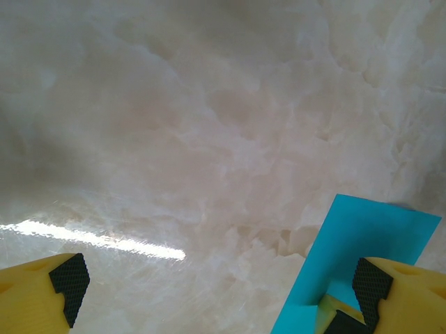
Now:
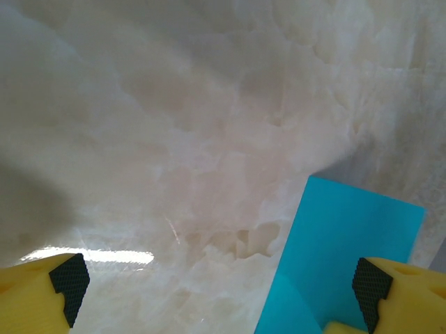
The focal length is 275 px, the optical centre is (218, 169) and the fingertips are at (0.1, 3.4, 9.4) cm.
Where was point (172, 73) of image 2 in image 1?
[244, 93]
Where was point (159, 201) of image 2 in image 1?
[222, 195]
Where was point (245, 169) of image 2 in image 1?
[293, 176]
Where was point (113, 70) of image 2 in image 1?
[202, 90]
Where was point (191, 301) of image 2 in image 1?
[234, 287]
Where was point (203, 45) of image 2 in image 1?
[270, 72]
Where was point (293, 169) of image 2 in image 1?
[336, 180]
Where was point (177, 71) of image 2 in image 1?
[248, 91]
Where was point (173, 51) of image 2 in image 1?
[246, 76]
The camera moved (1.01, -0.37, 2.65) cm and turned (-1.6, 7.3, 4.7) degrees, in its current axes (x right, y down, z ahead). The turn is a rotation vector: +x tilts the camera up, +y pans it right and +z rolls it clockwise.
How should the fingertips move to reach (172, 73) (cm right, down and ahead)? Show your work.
Match in image 1: (244, 93)
Lens distortion: small
Without the rotation = (244, 93) rotated by (1.6, -7.3, -4.7) degrees = (202, 84)
Parallax in x = 202 - 172 = 30 px
Pixels from centre = 202 - 218 = -16 px
Depth = (focal length * move right - pixels from centre * move ahead) / parallax = (275 * 1.01 - (-16) * 2.65) / 30 = (277.75 - (-42.4)) / 30 = 320.15 / 30 = 10.7 cm
Right of the camera = (x - centre x) * depth / focal length = (172 - 218) * 10.7 / 275 = -1.8 cm
Down from the camera = (y - centre y) * depth / focal length = (73 - 169) * 10.7 / 275 = -3.7 cm
Offset = (right, down, depth) - fingertips = (-1.8, -3.7, 10.7) - (0.1, 3.4, 9.4) = (-1.9, -7.1, 1.3) cm
Would closing now pinch that exact spot? no
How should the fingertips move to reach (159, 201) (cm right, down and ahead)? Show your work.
Match in image 1: (222, 195)
Lens distortion: small
Without the rotation = (222, 195) rotated by (1.6, -7.3, -4.7) degrees = (189, 188)
Parallax in x = 189 - 159 = 30 px
Pixels from centre = 189 - 218 = -29 px
Depth = (focal length * move right - pixels from centre * move ahead) / parallax = (275 * 1.01 - (-29) * 2.65) / 30 = (277.75 - (-76.85)) / 30 = 354.6 / 30 = 11.8 cm
Right of the camera = (x - centre x) * depth / focal length = (159 - 218) * 11.8 / 275 = -2.5 cm
Down from the camera = (y - centre y) * depth / focal length = (201 - 169) * 11.8 / 275 = 1.4 cm
Offset = (right, down, depth) - fingertips = (-2.5, 1.4, 11.8) - (0.1, 3.4, 9.4) = (-2.6, -2.0, 2.4) cm
Would closing now pinch that exact spot? no
